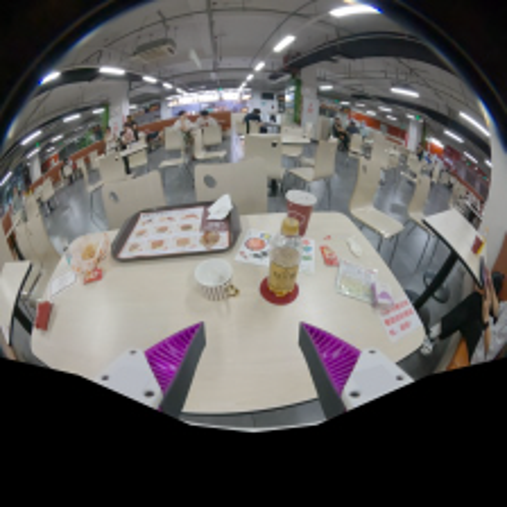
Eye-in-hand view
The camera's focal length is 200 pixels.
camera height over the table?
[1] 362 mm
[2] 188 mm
1
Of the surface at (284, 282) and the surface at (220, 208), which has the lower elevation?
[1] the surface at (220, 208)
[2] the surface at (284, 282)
1
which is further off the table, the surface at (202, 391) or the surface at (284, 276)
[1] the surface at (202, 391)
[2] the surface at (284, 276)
2
